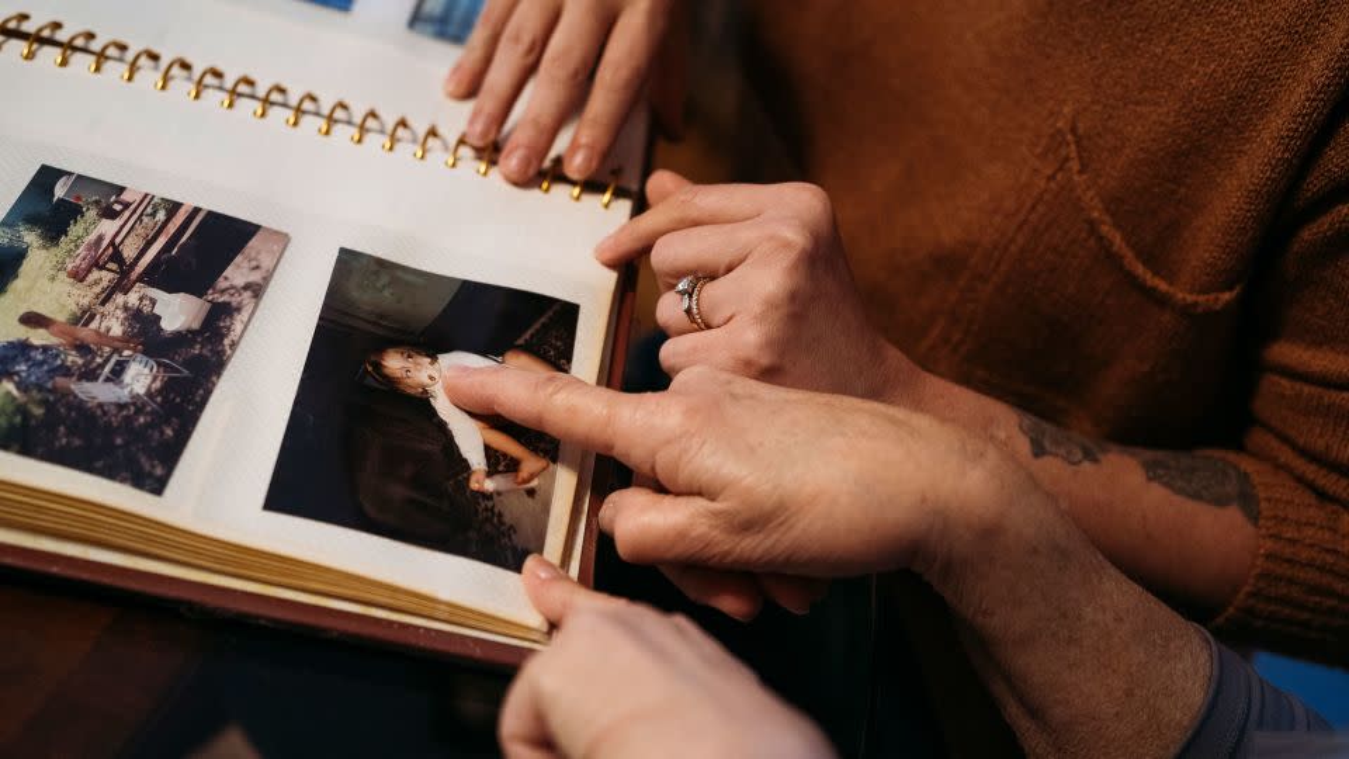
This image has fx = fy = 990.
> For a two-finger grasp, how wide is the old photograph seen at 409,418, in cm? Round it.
9 cm
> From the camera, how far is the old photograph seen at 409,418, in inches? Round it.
12 in
